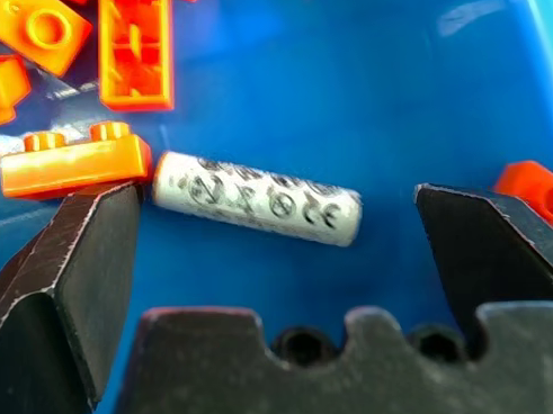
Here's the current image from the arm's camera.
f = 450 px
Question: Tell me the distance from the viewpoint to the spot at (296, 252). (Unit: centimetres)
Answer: 11.4 centimetres

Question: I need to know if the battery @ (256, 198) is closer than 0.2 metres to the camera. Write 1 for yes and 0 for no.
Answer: 1

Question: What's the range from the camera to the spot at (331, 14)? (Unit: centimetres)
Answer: 11.6 centimetres

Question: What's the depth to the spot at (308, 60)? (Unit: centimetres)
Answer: 11.6 centimetres

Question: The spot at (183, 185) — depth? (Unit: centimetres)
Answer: 10.1 centimetres

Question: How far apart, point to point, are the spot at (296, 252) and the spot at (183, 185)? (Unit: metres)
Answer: 0.034 metres

